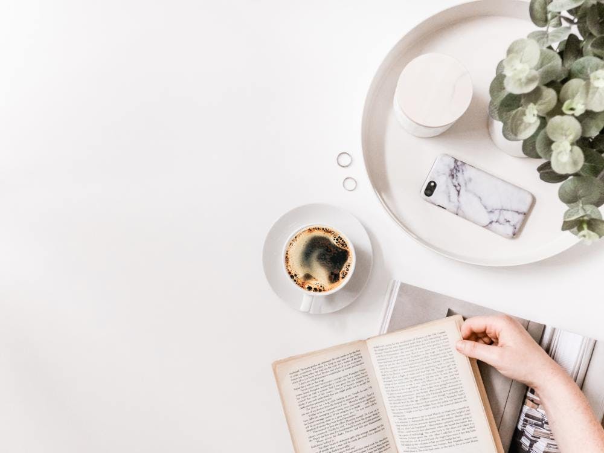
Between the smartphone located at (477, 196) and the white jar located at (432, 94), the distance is 147 millimeters.
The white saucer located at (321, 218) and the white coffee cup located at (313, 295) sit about 106 millimeters from each other.
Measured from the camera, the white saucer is 898 millimeters away.
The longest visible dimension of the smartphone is 135 millimeters.
